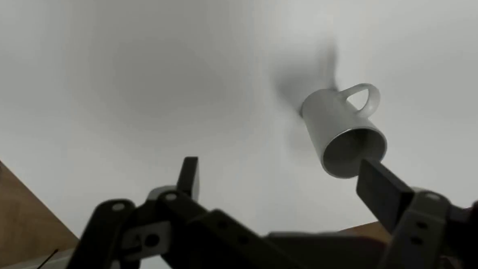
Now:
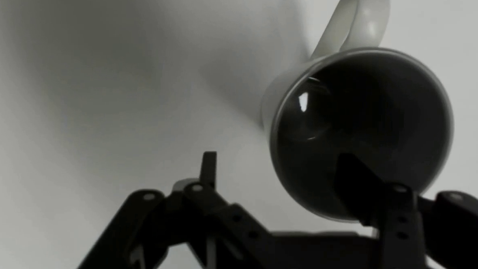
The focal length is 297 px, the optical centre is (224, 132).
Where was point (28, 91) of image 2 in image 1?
[176, 79]
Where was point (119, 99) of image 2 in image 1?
[228, 90]
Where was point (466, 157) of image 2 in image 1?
[393, 137]
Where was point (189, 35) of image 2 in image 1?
[275, 63]
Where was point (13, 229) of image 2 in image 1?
[150, 147]
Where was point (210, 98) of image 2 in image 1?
[277, 95]
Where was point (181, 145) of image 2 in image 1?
[255, 116]
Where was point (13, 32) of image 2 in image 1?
[176, 47]
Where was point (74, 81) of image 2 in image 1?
[205, 77]
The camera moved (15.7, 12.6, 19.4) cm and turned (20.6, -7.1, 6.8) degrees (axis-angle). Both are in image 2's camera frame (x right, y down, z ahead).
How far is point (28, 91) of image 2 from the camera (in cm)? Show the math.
Match in image 1: (176, 79)
Lens distortion: small
With the camera's turn undone = (176, 79) rotated by (-20.6, 7.1, -6.8) degrees = (214, 191)
Parallax in x = 214 - 28 = 186 px
Pixels from centre = 214 - 224 = -10 px
Depth = (focal length × move right - pixels from centre × move ahead) / parallax = (297 × 15.7 - (-10) × 19.4) / 186 = (4662.9 - (-194)) / 186 = 4856.9 / 186 = 26.1 cm
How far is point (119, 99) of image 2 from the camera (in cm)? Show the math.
Match in image 1: (228, 90)
Lens distortion: small
With the camera's turn undone = (228, 90) rotated by (-20.6, 7.1, -6.8) degrees = (267, 196)
Parallax in x = 267 - 119 = 148 px
Pixels from centre = 267 - 224 = 43 px
Depth = (focal length × move right - pixels from centre × move ahead) / parallax = (297 × 15.7 - 43 × 19.4) / 148 = (4662.9 - 834.2) / 148 = 3828.7 / 148 = 25.9 cm
